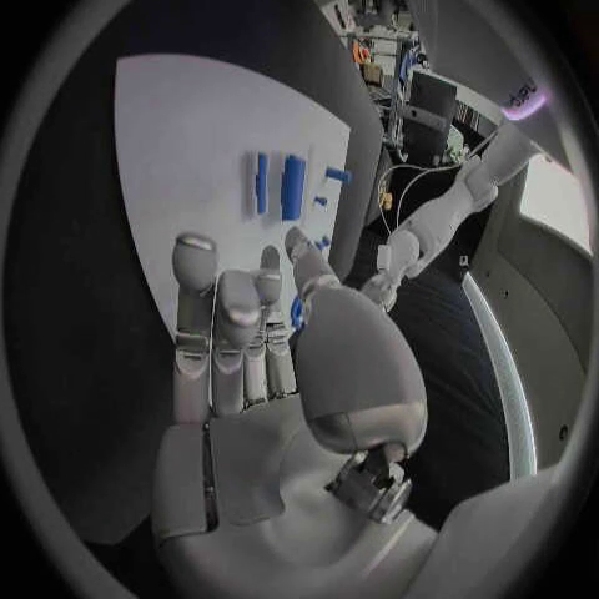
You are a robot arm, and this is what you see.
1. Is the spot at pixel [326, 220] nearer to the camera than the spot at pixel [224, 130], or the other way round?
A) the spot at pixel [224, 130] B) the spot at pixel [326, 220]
A
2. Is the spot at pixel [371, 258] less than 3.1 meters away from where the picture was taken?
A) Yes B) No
A
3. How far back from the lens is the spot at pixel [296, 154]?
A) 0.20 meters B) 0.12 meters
A
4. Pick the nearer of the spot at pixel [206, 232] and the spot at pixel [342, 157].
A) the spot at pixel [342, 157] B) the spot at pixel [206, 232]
B
